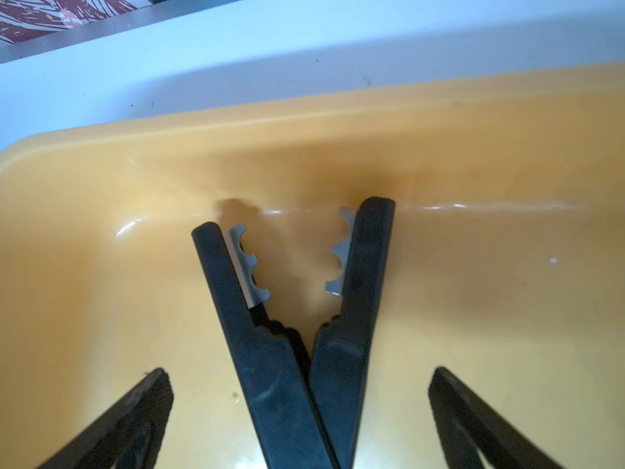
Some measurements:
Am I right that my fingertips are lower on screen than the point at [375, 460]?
No

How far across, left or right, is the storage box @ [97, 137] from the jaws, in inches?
3.2 inches left

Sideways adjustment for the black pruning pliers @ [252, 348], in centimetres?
2.4 centimetres left

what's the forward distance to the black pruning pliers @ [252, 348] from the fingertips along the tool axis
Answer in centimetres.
Roughly 2.6 centimetres

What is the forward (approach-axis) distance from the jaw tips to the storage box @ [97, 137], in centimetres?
Roughly 4.6 centimetres

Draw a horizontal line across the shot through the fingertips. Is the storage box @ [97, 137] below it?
No

